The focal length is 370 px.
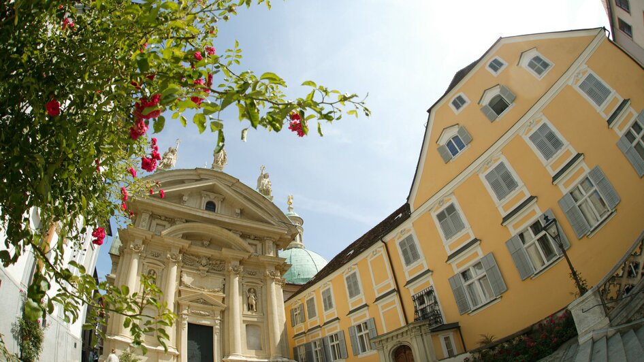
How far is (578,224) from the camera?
46.4ft

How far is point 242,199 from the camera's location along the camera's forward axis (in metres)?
26.2

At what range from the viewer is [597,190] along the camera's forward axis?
1378cm

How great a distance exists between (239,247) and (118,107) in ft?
69.4

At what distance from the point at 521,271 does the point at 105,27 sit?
54.6 ft

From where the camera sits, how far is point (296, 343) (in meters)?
29.4

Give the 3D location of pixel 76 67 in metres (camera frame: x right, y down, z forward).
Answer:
(-2.82, -1.31, 4.27)

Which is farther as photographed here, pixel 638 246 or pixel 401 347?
pixel 401 347

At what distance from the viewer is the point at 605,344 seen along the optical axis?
816 centimetres

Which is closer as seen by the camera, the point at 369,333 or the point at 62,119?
the point at 62,119

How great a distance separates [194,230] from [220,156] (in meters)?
7.65

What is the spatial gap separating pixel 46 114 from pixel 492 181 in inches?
703

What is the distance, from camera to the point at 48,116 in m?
4.40

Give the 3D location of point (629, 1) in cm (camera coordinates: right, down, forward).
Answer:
(1259, -737, 1522)

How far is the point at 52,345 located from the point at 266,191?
1840cm

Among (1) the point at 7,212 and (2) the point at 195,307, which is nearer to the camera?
(1) the point at 7,212

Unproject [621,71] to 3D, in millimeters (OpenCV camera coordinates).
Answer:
(11089, -4066, 13742)

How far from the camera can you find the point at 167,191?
24.0 meters

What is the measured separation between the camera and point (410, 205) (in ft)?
74.6

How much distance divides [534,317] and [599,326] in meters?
6.21

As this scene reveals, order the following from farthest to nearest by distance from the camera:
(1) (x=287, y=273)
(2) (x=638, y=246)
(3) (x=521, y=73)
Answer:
1. (1) (x=287, y=273)
2. (3) (x=521, y=73)
3. (2) (x=638, y=246)

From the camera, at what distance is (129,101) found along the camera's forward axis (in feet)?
14.7

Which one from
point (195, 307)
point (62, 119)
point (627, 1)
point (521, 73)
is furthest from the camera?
point (195, 307)
